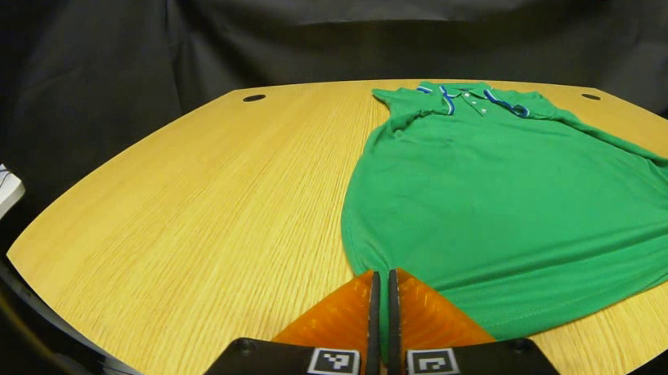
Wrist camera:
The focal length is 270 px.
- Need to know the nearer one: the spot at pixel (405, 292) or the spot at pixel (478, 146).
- The closer one is the spot at pixel (405, 292).
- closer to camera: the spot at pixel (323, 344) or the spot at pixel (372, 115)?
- Closer: the spot at pixel (323, 344)
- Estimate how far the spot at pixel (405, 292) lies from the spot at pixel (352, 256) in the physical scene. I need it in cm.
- Straight line: 5.6 centimetres.
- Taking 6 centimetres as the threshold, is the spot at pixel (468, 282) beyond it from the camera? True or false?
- true
